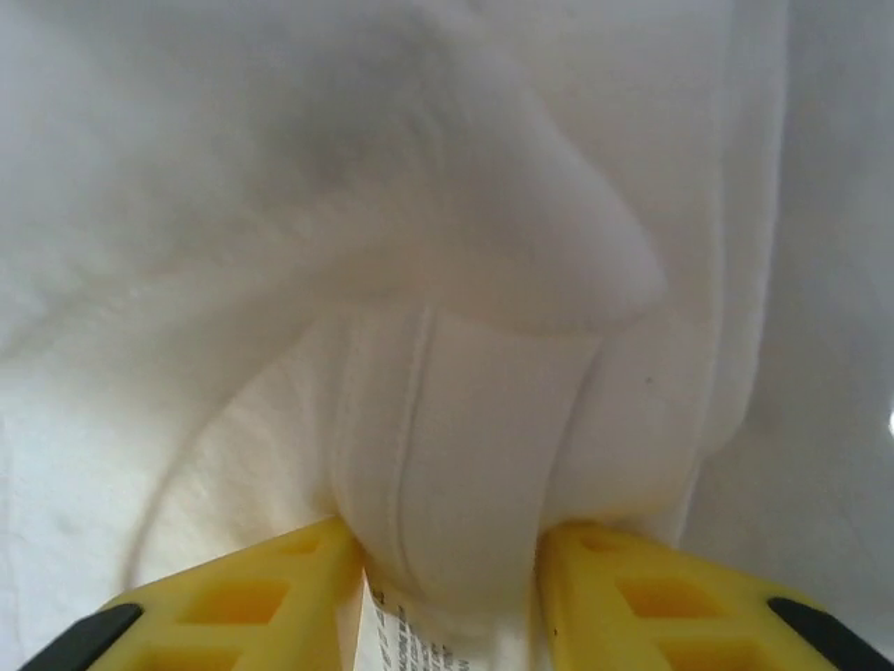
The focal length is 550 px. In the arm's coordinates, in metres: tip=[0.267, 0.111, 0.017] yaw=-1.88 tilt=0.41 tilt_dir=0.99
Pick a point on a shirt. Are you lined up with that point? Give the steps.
Shirt: pixel (447, 420)
Where the gripper would land: (449, 544)
Error right in the image: about 0.002 m
Error up in the image: about 0.027 m
Image right, in the arm's axes = (cos(yaw), sin(yaw)) = (cos(-1.88), sin(-1.88)) = (-0.304, -0.953)
Image up, in the arm's axes = (-sin(yaw), cos(yaw)) = (0.953, -0.304)
Move = error right * image right + error up * image up = 0.002 * (-0.304, -0.953) + 0.027 * (0.953, -0.304) = (0.025, -0.010) m
New position = tip + move = (0.267, 0.111) + (0.025, -0.010) = (0.292, 0.101) m
Length of the move = sqrt(0.025^2 + (-0.010)^2) = 0.027 m
Lined up (within 0.02 m)? 0.027 >= 0.02, so no
